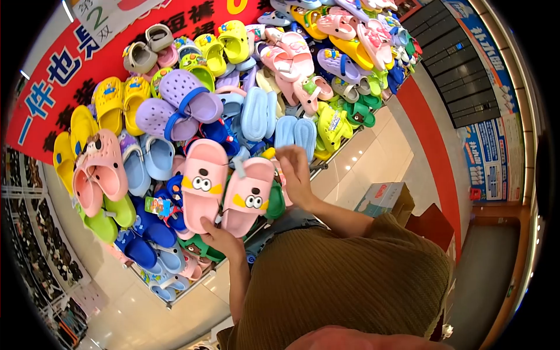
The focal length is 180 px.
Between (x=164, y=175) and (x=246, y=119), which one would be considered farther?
(x=246, y=119)

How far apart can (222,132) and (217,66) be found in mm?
280

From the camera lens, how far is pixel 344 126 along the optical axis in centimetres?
66.6

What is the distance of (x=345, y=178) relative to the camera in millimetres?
1939

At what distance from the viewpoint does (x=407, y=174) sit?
2092mm

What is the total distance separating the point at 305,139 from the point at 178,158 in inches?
17.42

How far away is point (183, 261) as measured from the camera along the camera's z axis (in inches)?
18.31

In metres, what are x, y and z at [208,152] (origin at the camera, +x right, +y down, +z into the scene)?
(-0.146, -0.047, 0.360)

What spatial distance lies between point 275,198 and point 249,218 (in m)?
0.143

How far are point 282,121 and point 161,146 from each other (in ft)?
1.493

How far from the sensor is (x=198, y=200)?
0.369m

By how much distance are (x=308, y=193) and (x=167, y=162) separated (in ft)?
1.240

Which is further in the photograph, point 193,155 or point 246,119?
point 246,119

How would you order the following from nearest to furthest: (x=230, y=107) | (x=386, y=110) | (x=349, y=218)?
(x=349, y=218)
(x=230, y=107)
(x=386, y=110)

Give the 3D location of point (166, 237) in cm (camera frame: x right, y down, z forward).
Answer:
(-32.0, 18.0, 42.4)

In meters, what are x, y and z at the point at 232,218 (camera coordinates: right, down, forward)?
(-0.104, 0.103, 0.407)

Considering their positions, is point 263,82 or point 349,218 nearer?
point 349,218

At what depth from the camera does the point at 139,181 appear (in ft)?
1.175

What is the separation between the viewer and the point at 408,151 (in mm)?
2145

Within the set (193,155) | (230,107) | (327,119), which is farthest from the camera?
(327,119)

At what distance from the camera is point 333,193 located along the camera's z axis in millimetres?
1833

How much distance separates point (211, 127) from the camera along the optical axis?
46.2 centimetres

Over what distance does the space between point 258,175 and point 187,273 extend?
442 mm
